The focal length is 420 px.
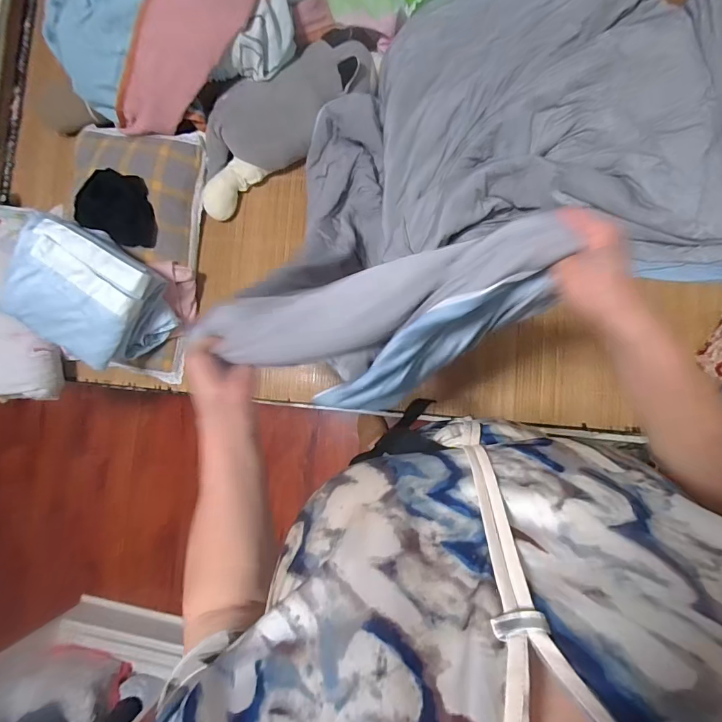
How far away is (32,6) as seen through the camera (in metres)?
1.03

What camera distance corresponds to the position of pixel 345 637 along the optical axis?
216mm

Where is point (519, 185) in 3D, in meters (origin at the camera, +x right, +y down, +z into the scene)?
(0.308, -0.341, 0.811)

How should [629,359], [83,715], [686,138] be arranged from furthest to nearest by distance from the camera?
[83,715]
[686,138]
[629,359]

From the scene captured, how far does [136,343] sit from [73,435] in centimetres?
84.6

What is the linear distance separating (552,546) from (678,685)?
0.254 ft

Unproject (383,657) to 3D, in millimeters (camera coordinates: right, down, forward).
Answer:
(11, 142, 200)

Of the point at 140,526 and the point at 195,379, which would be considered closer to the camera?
the point at 195,379

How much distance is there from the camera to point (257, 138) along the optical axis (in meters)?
0.91

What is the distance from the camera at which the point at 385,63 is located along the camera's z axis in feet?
2.82

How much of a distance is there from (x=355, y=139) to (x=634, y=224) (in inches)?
22.88

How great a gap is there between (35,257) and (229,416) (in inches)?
25.08

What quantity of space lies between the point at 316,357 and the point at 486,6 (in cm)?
85.5

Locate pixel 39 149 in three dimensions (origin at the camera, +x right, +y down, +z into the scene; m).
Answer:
(-0.831, -0.547, 1.077)

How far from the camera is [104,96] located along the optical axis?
895 mm

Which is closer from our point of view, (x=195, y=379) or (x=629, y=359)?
(x=629, y=359)

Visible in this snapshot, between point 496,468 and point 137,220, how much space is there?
935 millimetres

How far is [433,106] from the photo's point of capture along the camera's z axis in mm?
863

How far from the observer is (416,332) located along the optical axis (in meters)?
0.45

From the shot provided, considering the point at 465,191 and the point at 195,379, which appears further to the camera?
the point at 465,191

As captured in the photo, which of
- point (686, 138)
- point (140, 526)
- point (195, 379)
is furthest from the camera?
point (140, 526)

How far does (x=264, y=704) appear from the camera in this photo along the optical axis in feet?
0.65

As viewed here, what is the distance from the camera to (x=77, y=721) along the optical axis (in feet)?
3.62
